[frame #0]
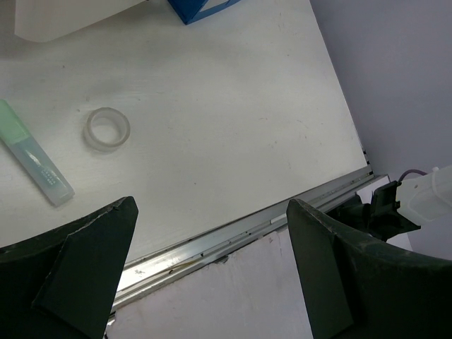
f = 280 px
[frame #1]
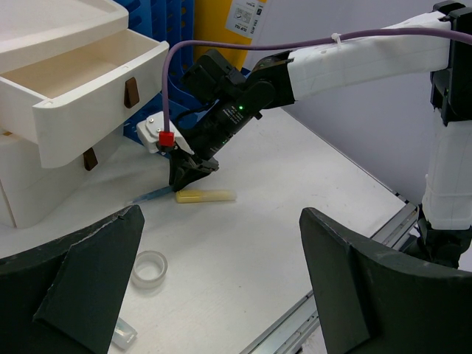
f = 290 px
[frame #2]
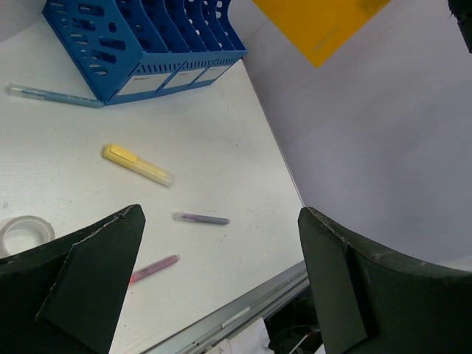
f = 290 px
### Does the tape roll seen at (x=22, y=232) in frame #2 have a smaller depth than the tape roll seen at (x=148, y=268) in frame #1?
yes

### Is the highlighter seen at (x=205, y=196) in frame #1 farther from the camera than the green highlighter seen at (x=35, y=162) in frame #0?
yes

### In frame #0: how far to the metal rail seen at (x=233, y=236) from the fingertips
28.8cm

